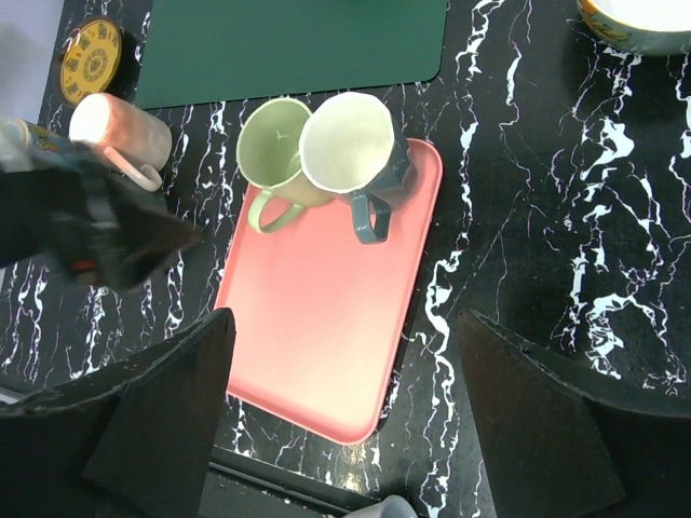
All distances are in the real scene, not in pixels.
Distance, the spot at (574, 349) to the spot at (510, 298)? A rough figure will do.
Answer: 7 centimeters.
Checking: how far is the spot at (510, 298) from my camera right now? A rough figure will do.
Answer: 37 centimeters.
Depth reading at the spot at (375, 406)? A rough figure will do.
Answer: 40 centimeters.
